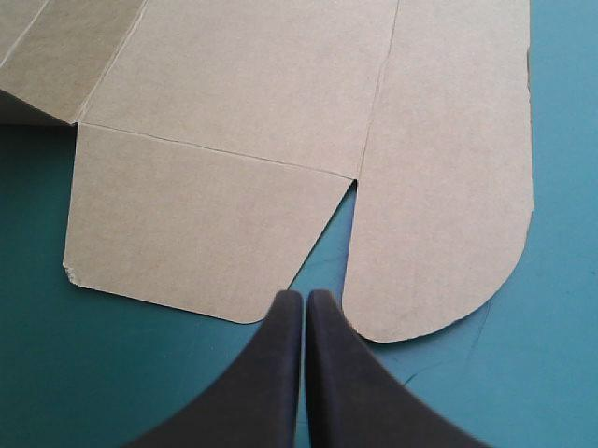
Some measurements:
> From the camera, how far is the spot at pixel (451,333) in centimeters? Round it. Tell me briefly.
Along the camera's viewing axis, the spot at pixel (451,333) is 22cm out.
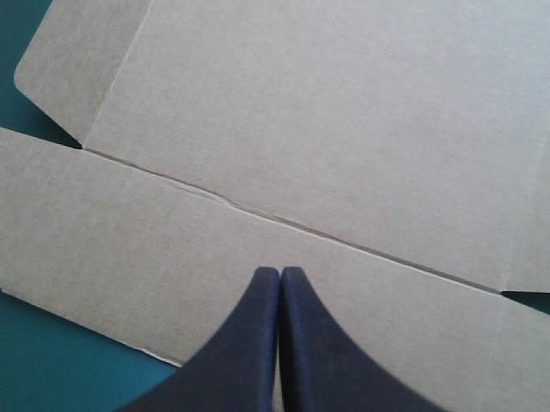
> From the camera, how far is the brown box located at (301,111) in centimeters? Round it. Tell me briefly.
Along the camera's viewing axis, the brown box located at (301,111) is 28cm out.
